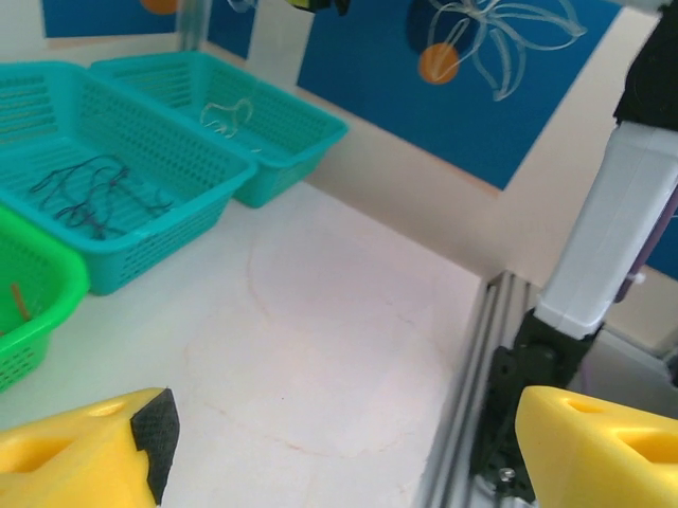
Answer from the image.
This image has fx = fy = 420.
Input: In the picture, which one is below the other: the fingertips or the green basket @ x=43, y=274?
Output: the fingertips
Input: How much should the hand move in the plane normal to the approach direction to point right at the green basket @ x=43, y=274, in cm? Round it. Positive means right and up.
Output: [-25, -10]
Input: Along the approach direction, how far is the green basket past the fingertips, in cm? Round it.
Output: 24
